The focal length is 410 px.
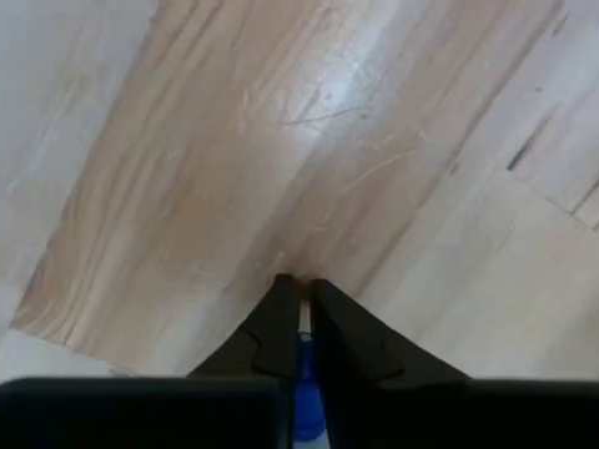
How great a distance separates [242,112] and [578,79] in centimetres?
8.1

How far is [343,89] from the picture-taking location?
0.291 feet

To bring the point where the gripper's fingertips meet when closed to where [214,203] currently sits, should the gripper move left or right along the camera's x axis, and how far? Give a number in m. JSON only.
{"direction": "left", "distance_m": 0.021}

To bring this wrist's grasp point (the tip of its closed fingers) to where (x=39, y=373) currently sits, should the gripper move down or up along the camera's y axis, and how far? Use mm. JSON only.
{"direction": "down", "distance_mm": 19}

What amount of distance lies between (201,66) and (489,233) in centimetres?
8.5

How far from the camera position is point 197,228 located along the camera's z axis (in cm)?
9.3

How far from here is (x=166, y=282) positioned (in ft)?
0.315

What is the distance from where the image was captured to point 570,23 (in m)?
0.096

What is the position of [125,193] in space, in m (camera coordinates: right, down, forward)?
(-0.038, -0.007, 0.086)

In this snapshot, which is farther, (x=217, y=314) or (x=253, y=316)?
(x=217, y=314)

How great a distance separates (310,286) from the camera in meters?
0.104

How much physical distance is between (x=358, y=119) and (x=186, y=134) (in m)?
0.038

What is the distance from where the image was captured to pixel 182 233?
3.64 inches

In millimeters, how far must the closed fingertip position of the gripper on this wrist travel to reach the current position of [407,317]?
31

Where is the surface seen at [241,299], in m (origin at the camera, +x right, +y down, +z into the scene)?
(-0.015, 0.019, 0.103)

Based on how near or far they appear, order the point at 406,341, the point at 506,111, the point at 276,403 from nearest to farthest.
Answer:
the point at 276,403 → the point at 406,341 → the point at 506,111

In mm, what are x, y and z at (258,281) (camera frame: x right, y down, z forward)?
(-10, 14, 102)

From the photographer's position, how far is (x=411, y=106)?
0.309 ft

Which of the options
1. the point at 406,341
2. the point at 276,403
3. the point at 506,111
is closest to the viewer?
the point at 276,403

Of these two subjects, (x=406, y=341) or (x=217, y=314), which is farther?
(x=217, y=314)

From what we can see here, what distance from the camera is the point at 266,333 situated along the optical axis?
72mm

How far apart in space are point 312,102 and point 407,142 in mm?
25

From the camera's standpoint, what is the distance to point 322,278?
106 millimetres

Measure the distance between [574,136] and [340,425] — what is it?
92 mm

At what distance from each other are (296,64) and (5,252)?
0.248ft

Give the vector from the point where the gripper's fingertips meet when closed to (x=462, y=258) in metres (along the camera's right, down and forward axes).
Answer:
(0.043, -0.010, 0.005)

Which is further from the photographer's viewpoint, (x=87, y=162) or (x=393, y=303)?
(x=393, y=303)
